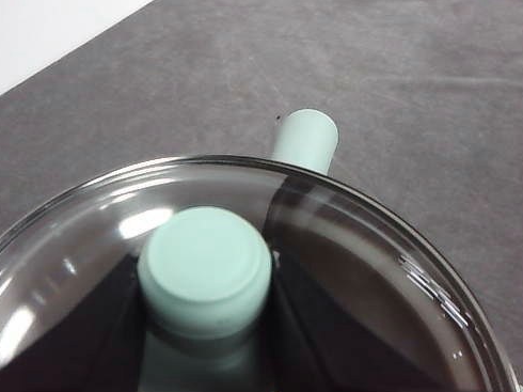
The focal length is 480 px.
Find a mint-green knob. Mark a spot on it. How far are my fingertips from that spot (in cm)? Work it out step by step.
Where the fingertips would meet: pixel (209, 260), depth ~ 12.3 cm
Mint-green knob: pixel (205, 261), depth ~ 10.5 cm
Forward = object depth - fingertip depth = 10.5 - 12.3 = -1.8 cm
Right of the fingertips ~ -0.1 cm
Down from the fingertips ~ -0.4 cm
Distance = sqrt(forward**2 + right**2 + down**2) = sqrt((-1.8)**2 + (-0.1)**2 + (-0.4)**2) = 1.8 cm
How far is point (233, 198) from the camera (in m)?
0.192
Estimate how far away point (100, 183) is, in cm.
18.4
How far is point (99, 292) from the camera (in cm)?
9.5
